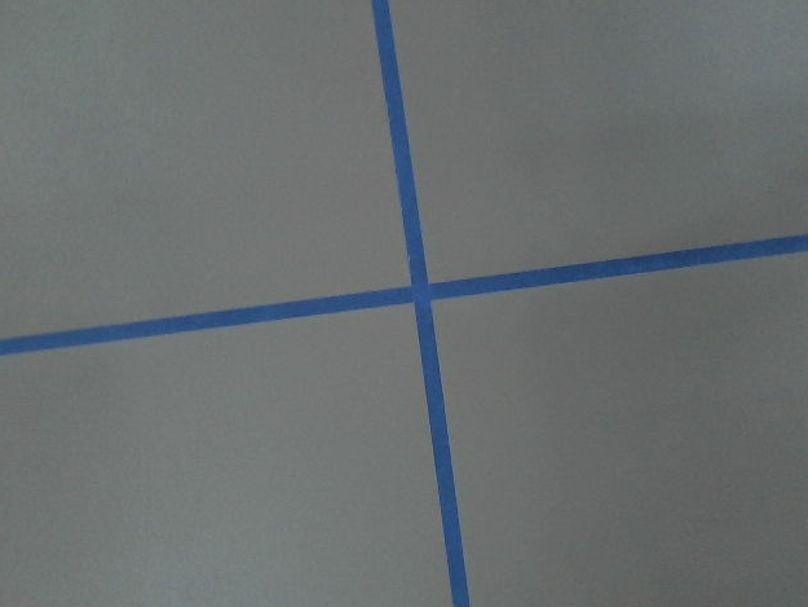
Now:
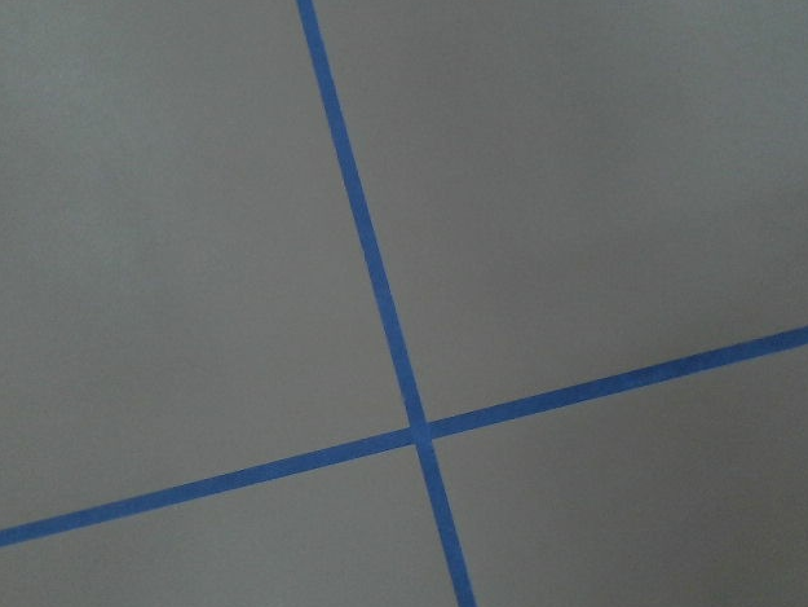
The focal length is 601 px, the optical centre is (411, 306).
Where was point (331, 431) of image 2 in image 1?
[335, 278]
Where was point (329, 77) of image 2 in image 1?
out of view
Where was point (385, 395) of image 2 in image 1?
[393, 251]
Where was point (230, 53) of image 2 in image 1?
out of view
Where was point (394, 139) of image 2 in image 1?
out of view
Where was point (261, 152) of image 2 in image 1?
out of view
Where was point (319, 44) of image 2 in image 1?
out of view
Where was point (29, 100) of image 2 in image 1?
out of view
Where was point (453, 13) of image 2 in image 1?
out of view
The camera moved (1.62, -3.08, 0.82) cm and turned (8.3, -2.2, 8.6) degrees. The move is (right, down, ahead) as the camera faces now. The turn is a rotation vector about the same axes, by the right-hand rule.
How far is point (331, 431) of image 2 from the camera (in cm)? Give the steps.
Match in image 1: (335, 278)
Lens distortion: small
With the camera's turn undone = (335, 278) rotated by (-8.3, 2.2, -8.6) degrees = (361, 375)
Disparity in y = 375 - 431 = -56 px
Pixels from centre = 375 - 306 = 69 px
Depth = (focal length × move down - pixels from centre × move ahead) / disparity = (601 × (-3.08) - 69 × 0.82) / (-56) = (-1851.08 - 56.58) / (-56) = -1907.66 / (-56) = 34.1 cm
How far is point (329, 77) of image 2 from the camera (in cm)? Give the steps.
Match in image 1: out of view, so can't triangulate
Estimated depth ≈ 36.1 cm
